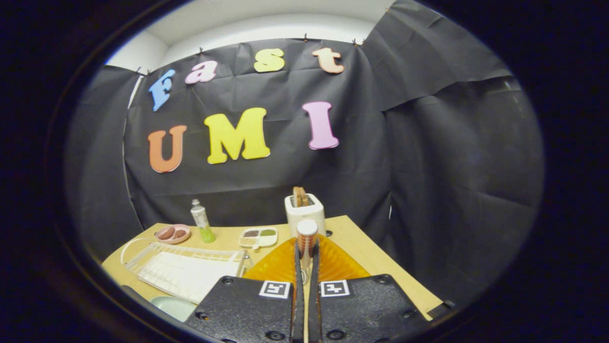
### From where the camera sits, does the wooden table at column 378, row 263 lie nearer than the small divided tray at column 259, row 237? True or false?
true

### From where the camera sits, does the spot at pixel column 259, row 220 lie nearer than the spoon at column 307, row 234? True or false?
false

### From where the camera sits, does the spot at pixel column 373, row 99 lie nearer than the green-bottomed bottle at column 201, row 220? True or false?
false

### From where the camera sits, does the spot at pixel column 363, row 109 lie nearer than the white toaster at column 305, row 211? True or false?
false

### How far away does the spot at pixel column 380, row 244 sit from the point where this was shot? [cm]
94.9

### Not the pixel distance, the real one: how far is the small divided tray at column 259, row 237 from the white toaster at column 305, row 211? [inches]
10.2

